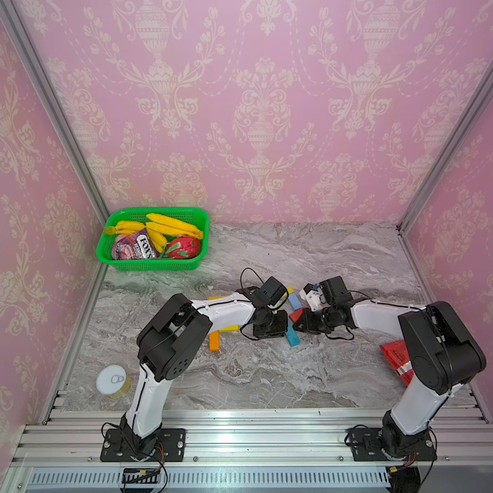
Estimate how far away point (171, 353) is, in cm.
51.9
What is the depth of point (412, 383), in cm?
57.6
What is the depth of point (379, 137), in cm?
96.6
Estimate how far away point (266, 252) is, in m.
1.153
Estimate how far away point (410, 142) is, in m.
0.972
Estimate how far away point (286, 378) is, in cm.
86.1
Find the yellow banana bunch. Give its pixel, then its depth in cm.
(157, 226), 110.4 cm
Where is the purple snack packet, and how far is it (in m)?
(138, 245), 1.071 m
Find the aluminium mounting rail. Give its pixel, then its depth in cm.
(309, 452), 74.7 cm
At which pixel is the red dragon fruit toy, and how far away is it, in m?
(178, 248), 1.053 m
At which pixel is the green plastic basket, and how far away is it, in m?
(132, 238), 1.072 m
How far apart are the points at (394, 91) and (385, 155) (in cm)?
20.9
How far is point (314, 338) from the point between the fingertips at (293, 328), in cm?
7.0
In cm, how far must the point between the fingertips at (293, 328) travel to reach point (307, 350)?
7.8
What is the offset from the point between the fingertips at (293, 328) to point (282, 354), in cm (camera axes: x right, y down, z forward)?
-4.1, 6.6, -4.9
